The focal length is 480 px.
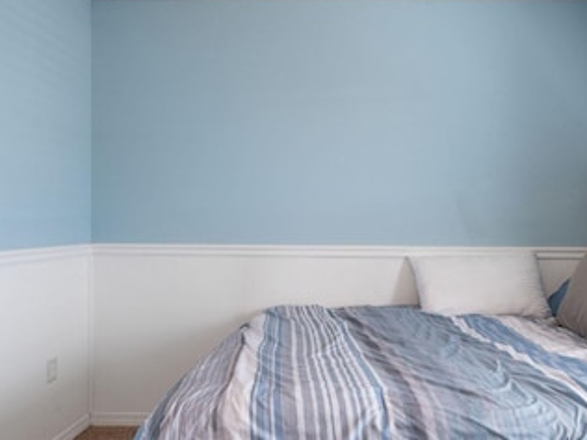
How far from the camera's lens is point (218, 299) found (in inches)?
112

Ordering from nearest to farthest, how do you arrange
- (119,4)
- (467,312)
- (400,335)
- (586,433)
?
1. (586,433)
2. (400,335)
3. (467,312)
4. (119,4)

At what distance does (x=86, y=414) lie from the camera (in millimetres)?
2868

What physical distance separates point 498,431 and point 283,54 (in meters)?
2.27

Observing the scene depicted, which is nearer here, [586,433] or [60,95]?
[586,433]

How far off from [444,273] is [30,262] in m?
2.07

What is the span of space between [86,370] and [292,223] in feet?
4.69

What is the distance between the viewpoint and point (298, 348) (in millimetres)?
1797

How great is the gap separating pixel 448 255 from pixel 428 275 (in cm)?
23

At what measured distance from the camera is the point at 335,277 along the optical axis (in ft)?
9.09

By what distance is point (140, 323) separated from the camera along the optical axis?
288 centimetres

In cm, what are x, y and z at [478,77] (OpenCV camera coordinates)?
(108, -83, 265)

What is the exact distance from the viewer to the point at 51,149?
2582 millimetres

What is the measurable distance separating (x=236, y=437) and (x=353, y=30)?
2282 millimetres

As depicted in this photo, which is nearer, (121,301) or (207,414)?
(207,414)

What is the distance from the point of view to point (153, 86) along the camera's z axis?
2.87m

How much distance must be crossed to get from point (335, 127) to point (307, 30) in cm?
58

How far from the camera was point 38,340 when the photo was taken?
2485 mm

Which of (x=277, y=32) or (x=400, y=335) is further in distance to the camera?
(x=277, y=32)

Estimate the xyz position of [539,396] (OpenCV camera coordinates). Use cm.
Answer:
(70, 49, 128)

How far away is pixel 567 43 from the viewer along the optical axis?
2.59 meters

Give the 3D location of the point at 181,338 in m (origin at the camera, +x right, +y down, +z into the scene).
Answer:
(-0.62, 0.68, 2.85)

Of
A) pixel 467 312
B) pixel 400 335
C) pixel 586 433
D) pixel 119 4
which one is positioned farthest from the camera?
pixel 119 4
